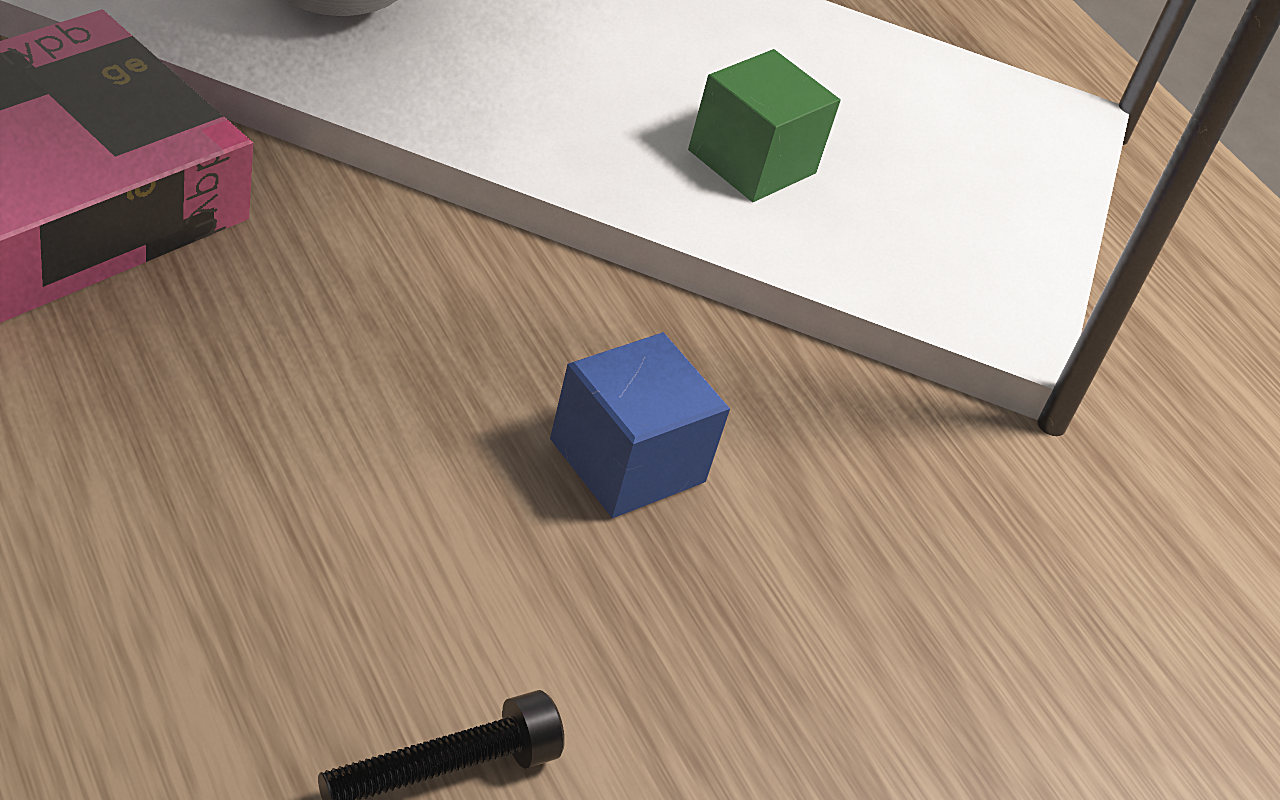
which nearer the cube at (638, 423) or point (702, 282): cube at (638, 423)
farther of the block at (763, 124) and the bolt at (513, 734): block
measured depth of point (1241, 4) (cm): 255.8
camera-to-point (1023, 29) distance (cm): 64.2
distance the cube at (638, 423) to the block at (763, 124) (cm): 12.0
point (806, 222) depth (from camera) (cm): 51.8
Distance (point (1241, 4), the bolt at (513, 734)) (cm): 243.7
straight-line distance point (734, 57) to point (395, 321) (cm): 16.2
